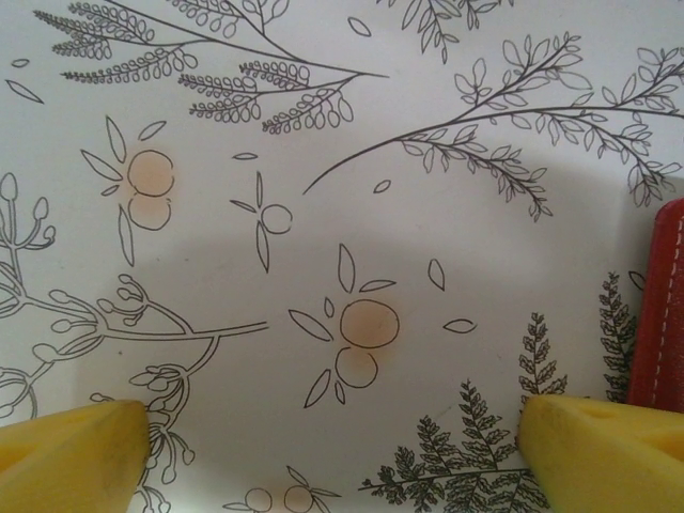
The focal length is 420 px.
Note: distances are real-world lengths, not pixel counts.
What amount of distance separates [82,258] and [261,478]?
64 mm

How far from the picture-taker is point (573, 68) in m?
0.086

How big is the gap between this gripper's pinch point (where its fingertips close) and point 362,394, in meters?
0.005

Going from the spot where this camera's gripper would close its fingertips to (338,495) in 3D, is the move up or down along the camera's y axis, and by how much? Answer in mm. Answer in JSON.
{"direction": "down", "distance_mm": 20}

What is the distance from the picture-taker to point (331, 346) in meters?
0.092

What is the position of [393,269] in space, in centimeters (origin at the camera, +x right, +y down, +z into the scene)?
(1.0, 0.3, 9.0)

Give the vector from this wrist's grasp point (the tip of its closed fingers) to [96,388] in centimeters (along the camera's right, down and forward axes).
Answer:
(-5.9, -0.4, 0.1)

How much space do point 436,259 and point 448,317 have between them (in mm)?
13

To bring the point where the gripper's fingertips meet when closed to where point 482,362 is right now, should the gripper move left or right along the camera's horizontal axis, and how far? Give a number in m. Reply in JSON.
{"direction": "right", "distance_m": 0.028}

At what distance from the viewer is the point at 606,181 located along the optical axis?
0.287 ft

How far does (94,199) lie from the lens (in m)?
0.092

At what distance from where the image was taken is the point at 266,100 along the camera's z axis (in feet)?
0.292

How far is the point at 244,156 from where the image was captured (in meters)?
0.090

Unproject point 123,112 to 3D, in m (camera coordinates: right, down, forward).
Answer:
(-0.049, -0.032, 0.090)

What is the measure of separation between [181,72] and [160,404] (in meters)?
0.074

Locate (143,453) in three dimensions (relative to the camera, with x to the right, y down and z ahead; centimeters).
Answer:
(-3.9, 3.7, 7.9)

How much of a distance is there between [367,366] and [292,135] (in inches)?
2.08

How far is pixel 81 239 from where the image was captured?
9.2 cm

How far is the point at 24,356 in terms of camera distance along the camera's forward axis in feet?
0.310

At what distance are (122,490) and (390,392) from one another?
0.175ft

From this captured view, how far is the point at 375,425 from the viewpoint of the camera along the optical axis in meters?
0.092

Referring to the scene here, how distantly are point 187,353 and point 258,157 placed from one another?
4.6cm
